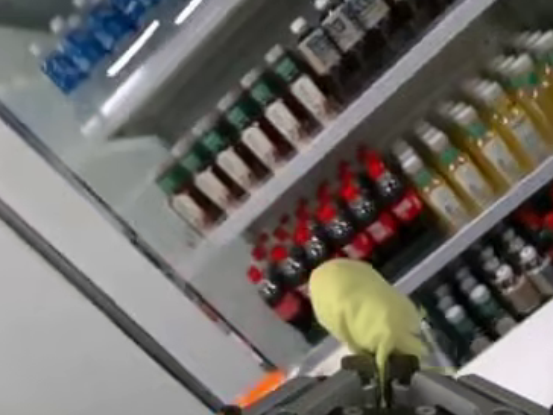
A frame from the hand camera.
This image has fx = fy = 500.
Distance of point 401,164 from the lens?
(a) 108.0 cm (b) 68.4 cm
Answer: (a)
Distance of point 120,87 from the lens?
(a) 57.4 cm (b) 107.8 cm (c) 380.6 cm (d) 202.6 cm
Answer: (b)
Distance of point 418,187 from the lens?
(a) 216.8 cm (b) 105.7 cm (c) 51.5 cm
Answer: (b)
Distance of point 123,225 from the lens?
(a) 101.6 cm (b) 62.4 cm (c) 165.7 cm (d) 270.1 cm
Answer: (a)
